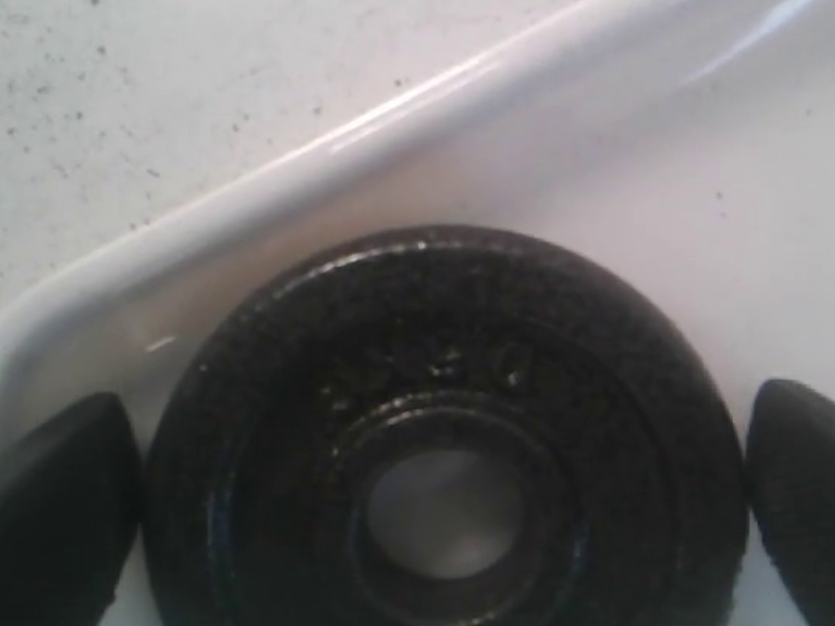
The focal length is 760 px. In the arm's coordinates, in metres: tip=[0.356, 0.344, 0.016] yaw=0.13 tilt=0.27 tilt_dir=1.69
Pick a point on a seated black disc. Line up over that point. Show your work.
Seated black disc: at (488, 343)
Where the gripper would land: (430, 490)
Error right in the image ≈ 0.007 m
Error up in the image ≈ 0.026 m
Image right, in the arm's axes = (cos(yaw), sin(yaw)) = (cos(0.13), sin(0.13)) = (0.992, 0.130)
Image up, in the arm's axes = (-sin(yaw), cos(yaw)) = (-0.130, 0.992)
Move = error right · image right + error up · image up = 0.007 · (0.992, 0.130) + 0.026 · (-0.130, 0.992) = (0.004, 0.027) m
Target = tip + move = (0.356, 0.344) + (0.004, 0.027) = (0.360, 0.371) m
Length of the move = √(0.004² + 0.027²) = 0.027 m
Lined up before moving (within 0.02 m)? 0.027 ≥ 0.02, so no
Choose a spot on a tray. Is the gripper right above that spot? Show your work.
Tray: at (711, 129)
Where the gripper would land: (430, 490)
Error right in the image ≈ 0.044 m
Error up in the image ≈ 0.058 m
Image right, in the arm's axes = (cos(yaw), sin(yaw)) = (cos(0.13), sin(0.13)) = (0.992, 0.130)
Image up, in the arm's axes = (-sin(yaw), cos(yaw)) = (-0.130, 0.992)
Move = error right · image right + error up · image up = 0.044 · (0.992, 0.130) + 0.058 · (-0.130, 0.992) = (0.036, 0.063) m
Target = tip + move = (0.356, 0.344) + (0.036, 0.063) = (0.392, 0.407) m
Length of the move = √(0.036² + 0.063²) = 0.073 m
Lined up (within 0.02 m)? 0.073 ≥ 0.02, so no
